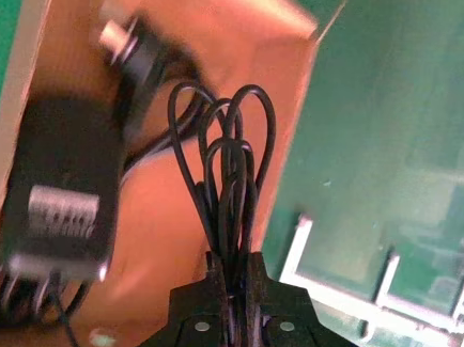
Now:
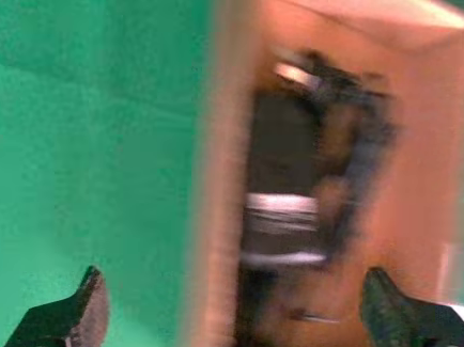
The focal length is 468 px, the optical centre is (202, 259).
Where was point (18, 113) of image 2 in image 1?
out of view
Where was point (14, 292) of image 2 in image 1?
out of view
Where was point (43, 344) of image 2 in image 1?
on the gripper
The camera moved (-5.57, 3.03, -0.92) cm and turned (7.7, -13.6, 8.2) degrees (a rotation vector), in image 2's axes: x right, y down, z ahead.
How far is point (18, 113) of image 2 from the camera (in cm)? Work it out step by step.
In image 1: out of view, so can't triangulate
Estimated depth: about 23.8 cm
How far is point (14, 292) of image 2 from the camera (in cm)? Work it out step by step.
In image 1: out of view, so can't triangulate
Estimated depth: about 24.2 cm
